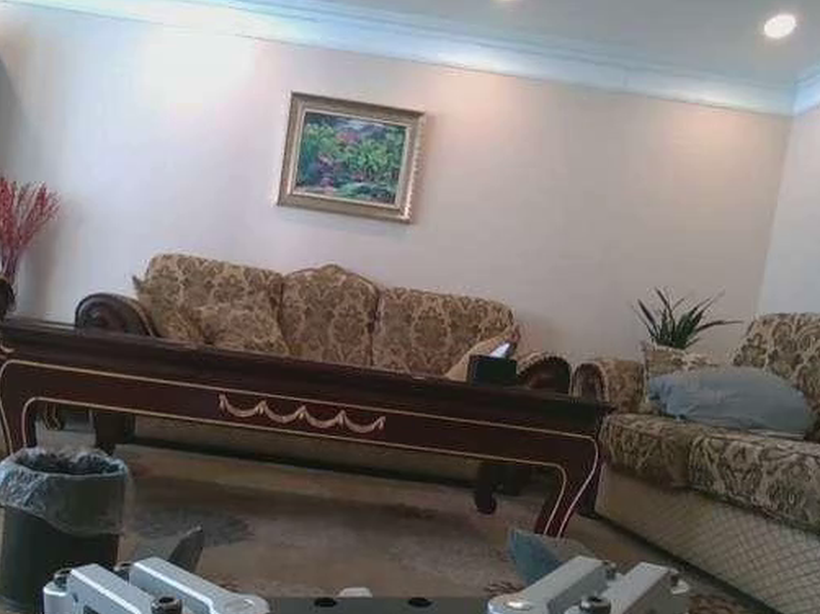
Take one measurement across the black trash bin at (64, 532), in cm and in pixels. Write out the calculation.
Physical size ≈ 20.8 cm
Edges: (3, 529), (119, 536)
Size in pixels = √((119 - 3)² + (536 - 529)²) = 116 px
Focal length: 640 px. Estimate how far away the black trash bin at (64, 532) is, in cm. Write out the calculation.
Depth = focal length · physical size / size in pixels = 640 · 20.8 / 116 = 114.8 cm
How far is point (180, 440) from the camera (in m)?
2.96
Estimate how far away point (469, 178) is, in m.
3.84
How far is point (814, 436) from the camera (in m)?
2.23
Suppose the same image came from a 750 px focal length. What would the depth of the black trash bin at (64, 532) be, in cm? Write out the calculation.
Depth = focal length · physical size / size in pixels = 750 · 20.8 / 116 = 134.5 cm
